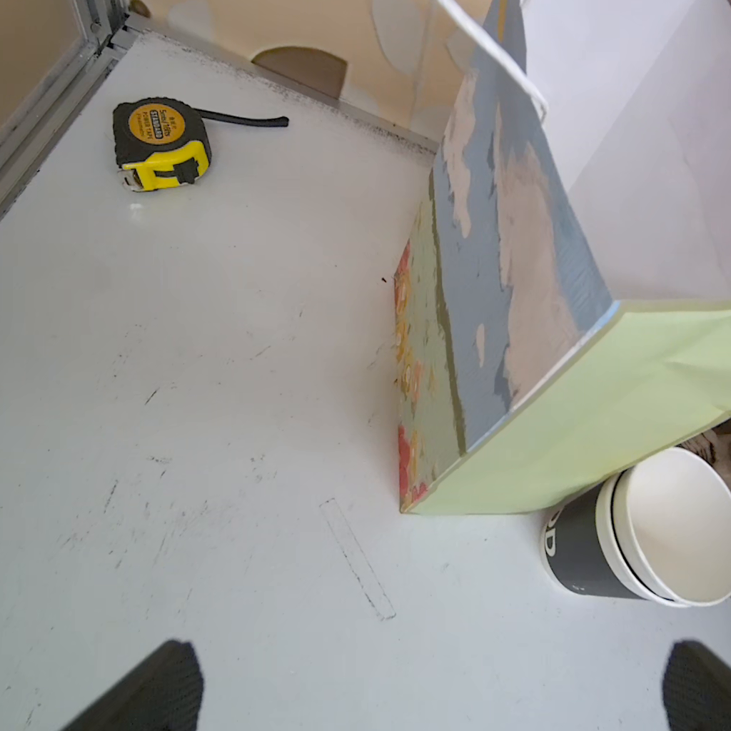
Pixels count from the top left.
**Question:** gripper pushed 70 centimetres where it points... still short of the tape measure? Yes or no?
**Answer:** No.

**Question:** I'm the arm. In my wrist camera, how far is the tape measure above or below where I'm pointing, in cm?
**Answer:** 7.7 up

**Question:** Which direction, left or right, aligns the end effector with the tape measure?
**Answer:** left

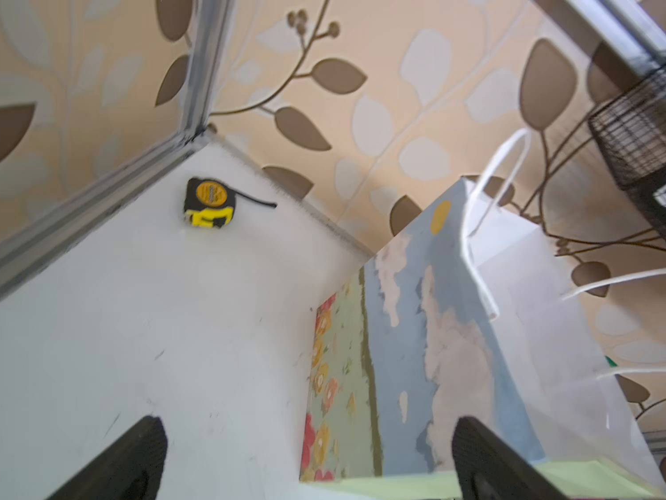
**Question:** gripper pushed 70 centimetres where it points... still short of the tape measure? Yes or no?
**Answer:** No.

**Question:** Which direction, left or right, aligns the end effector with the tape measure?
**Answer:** left

